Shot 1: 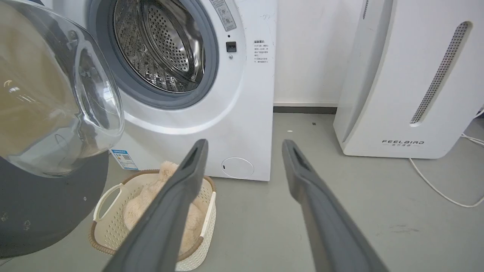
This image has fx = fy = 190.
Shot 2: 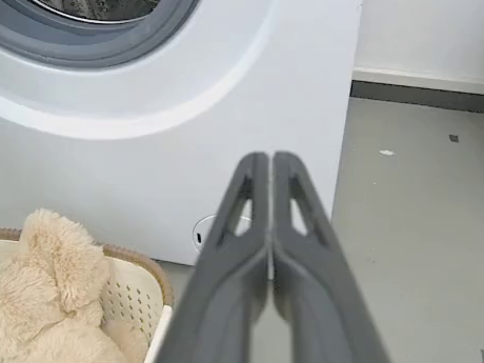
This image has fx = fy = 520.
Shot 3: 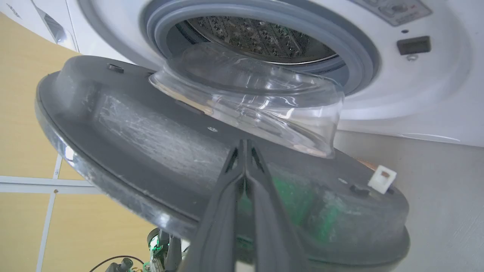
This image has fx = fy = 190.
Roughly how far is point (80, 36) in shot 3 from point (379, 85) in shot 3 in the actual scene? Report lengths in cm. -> 48.9
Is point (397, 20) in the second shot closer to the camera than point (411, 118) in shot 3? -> no
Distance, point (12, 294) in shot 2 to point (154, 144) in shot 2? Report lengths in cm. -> 20.7
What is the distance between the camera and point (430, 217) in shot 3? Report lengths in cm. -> 43.9
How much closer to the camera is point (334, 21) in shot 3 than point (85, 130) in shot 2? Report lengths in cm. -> 44.2
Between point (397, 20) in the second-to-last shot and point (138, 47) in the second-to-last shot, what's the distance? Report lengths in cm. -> 59.1
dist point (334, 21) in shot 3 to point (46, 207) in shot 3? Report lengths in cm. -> 139.0
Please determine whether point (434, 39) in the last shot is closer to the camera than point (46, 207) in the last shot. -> yes
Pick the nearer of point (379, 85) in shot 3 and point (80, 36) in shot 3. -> point (379, 85) in shot 3
